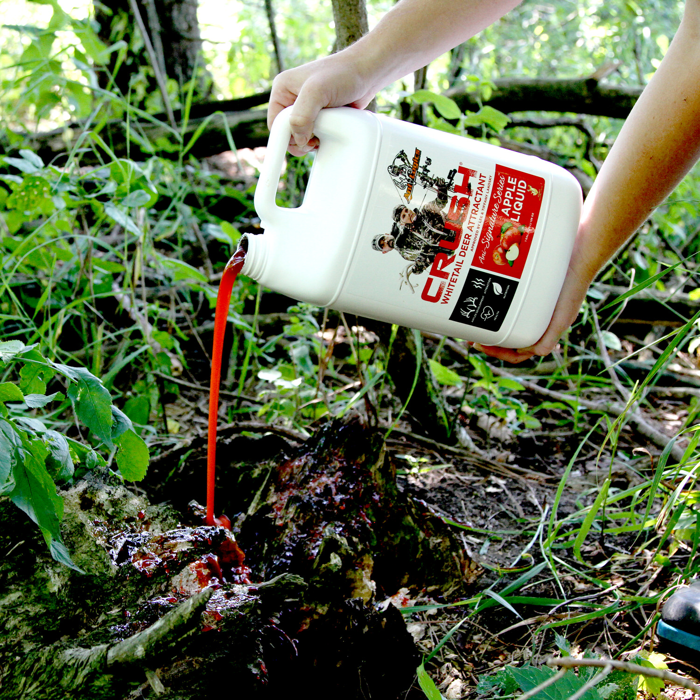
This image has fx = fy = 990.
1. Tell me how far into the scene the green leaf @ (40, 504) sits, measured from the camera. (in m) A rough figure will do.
0.77 m
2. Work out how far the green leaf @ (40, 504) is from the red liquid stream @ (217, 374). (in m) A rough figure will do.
0.28 m
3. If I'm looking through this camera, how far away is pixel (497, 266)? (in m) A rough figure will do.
0.92 m
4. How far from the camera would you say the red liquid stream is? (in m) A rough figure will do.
1.00 m
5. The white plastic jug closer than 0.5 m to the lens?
No
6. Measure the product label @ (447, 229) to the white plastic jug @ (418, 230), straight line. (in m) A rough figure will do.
0.03 m
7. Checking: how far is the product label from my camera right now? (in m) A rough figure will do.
0.90 m
